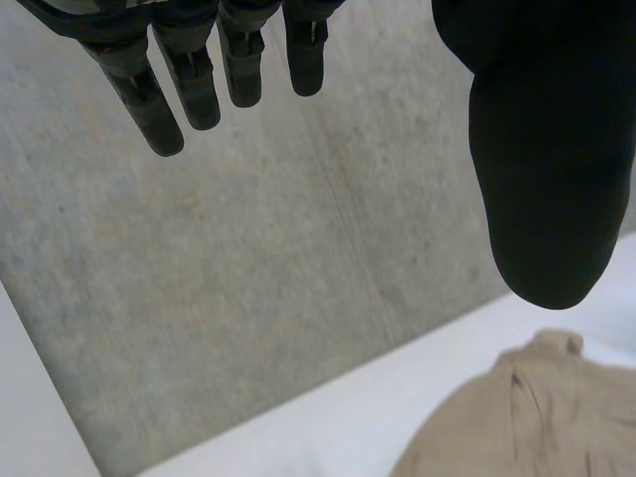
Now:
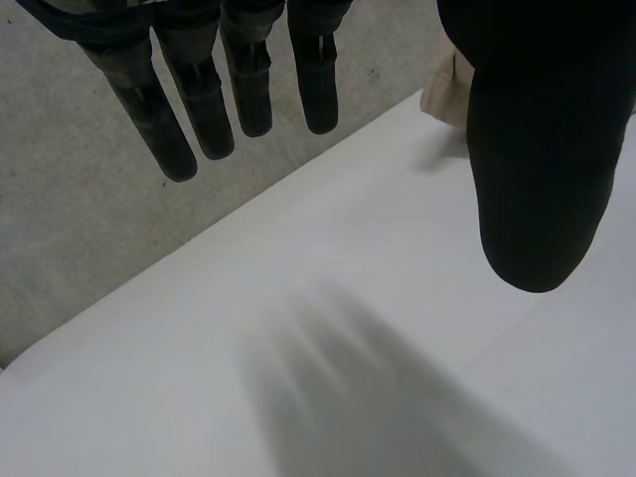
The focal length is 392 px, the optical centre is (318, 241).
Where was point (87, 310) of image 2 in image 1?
[191, 451]
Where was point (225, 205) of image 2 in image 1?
[325, 373]
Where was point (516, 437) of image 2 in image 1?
out of view
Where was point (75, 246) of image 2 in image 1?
[196, 392]
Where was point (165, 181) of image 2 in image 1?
[280, 346]
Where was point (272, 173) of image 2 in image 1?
[371, 350]
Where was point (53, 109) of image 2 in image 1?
[211, 281]
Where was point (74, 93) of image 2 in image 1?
[229, 271]
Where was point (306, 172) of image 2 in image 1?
[403, 357]
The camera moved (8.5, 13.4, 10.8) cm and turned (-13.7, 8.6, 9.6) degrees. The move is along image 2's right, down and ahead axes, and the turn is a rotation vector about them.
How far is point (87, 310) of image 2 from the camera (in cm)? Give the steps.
Match in image 1: (191, 451)
Lens distortion: small
With the camera's turn undone = (191, 451) rotated by (13.7, -8.6, -9.6) degrees = (167, 371)
Disparity in x = 167 - 87 = 80 px
Pixels from centre = 167 - 318 = -151 px
Depth = (focal length * move right - pixels from centre * move ahead) / disparity = (392 * 8.5 - (-151) * 10.8) / 80 = (3332 - (-1630.8)) / 80 = 4962.8 / 80 = 62.0 cm
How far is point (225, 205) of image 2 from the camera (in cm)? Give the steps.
Match in image 1: (325, 373)
Lens distortion: small
With the camera's turn undone = (325, 373) rotated by (13.7, -8.6, -9.6) degrees = (280, 277)
Disparity in y = 277 - 205 = 72 px
Pixels from centre = 277 - 241 = 36 px
Depth = (focal length * move down - pixels from centre * move ahead) / disparity = (392 * 13.4 - 36 * 10.8) / 72 = (5252.8 - 388.8) / 72 = 4864 / 72 = 67.6 cm
